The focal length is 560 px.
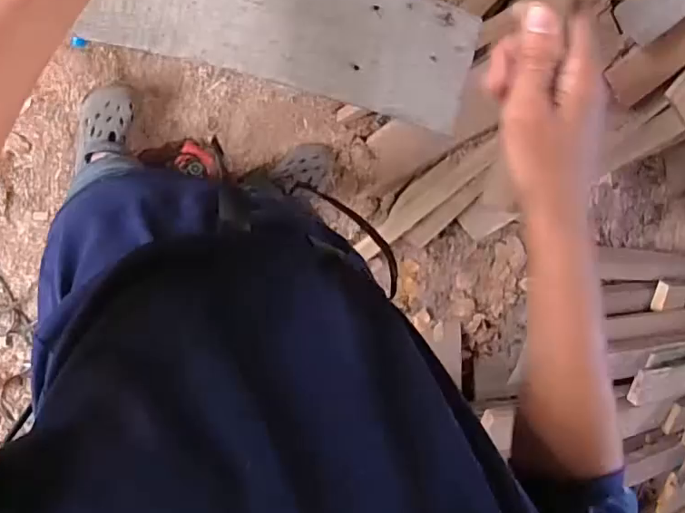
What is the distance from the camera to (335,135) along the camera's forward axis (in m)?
1.395

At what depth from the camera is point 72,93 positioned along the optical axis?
110.9cm

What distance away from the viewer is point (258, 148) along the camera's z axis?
135.5 cm

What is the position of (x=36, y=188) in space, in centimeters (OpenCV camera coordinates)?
(-73.5, -16.6, 120.3)

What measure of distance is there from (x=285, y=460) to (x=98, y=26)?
13.40 inches

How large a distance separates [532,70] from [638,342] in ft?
7.331

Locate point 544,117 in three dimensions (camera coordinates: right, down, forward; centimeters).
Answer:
(11.6, -7.3, 29.1)

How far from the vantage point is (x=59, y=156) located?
1191mm

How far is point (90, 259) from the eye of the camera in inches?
15.52

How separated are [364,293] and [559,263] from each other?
0.130 m

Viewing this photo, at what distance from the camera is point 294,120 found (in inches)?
53.06

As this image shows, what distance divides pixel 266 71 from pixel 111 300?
0.706 ft

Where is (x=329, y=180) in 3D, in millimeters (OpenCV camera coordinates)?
(-31, -191, 1413)

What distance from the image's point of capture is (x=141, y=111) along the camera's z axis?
1200 millimetres

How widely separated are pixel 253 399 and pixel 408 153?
4.126 ft

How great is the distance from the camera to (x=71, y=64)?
1.073 metres

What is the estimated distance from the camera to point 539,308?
356 mm
